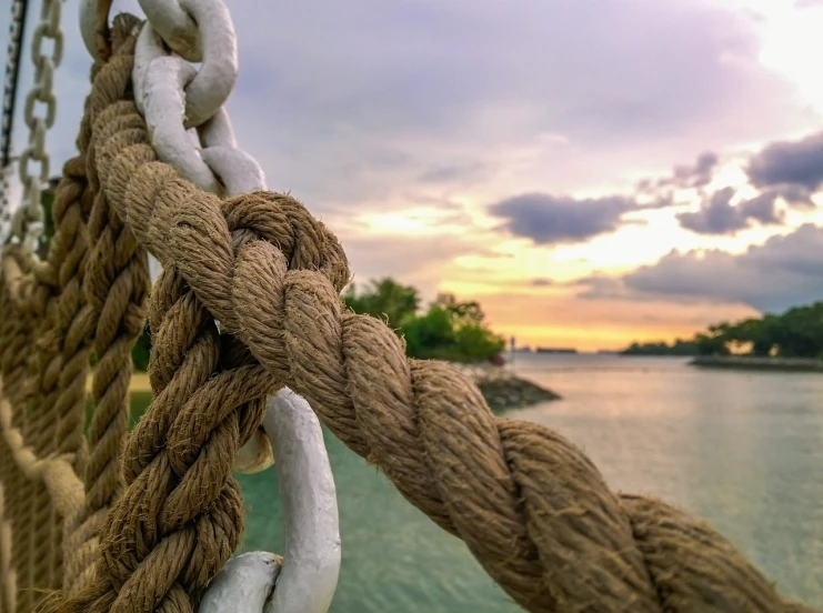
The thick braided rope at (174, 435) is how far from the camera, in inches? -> 23.8in
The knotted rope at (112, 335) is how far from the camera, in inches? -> 25.3in
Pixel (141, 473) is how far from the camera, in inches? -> 23.9in
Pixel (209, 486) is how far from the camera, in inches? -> 23.8in
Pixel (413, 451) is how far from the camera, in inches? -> 23.2in
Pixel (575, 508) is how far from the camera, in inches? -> 22.9in
